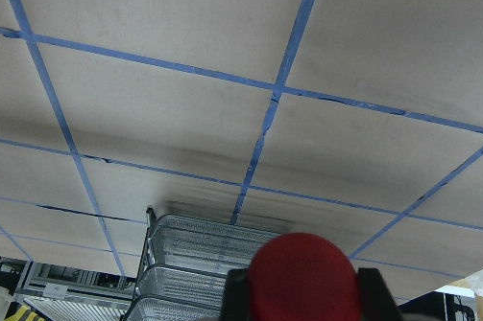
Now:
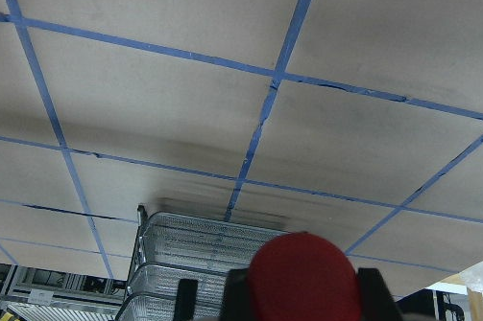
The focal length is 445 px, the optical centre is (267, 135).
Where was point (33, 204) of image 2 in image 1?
[46, 205]
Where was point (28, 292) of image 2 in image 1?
[43, 286]
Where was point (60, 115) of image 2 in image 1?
[71, 123]
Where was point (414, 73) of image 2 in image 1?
[412, 88]
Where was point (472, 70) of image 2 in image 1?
[470, 86]
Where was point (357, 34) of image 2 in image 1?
[354, 51]
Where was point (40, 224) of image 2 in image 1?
[54, 224]
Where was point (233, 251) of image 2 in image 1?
[240, 253]
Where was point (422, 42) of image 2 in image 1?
[419, 59]
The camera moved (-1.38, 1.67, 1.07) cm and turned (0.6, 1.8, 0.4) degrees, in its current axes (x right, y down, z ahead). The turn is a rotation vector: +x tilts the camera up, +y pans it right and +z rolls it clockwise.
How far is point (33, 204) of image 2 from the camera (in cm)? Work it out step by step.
In image 1: (46, 205)
Lens distortion: small
Without the rotation = (46, 205) rotated by (-0.6, -1.8, -0.4) degrees = (28, 213)
Disparity in y = 213 - 204 = 9 px, too small to triangulate
Depth ≈ 77.6 cm
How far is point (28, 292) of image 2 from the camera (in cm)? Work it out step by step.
In image 1: (43, 286)
Lens distortion: small
Without the rotation = (43, 286) rotated by (-0.6, -1.8, -0.4) degrees = (25, 295)
Disparity in x = 25 - 28 = -3 px, too small to triangulate
Depth ≈ 174.1 cm
